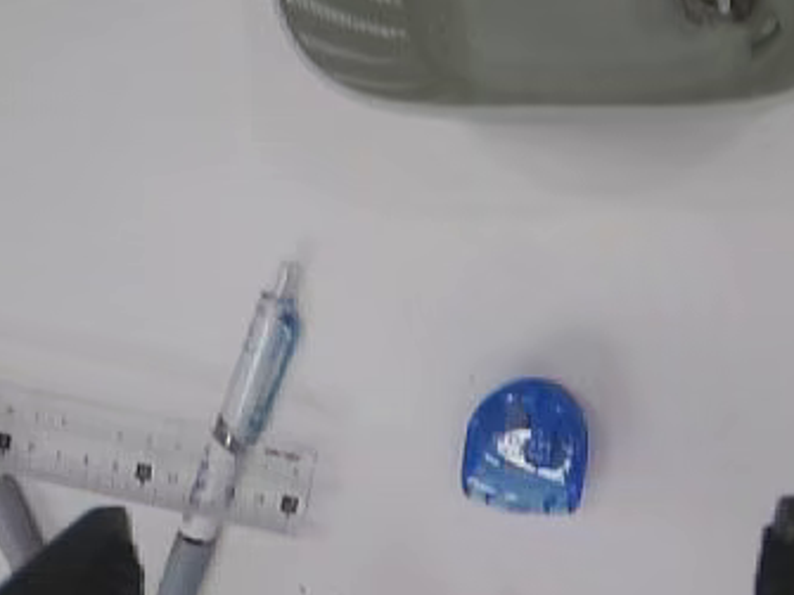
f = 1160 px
1. the blue pencil sharpener how wide
(Unit: centimeters) A rough figure will do. Format: JSON
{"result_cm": 4}
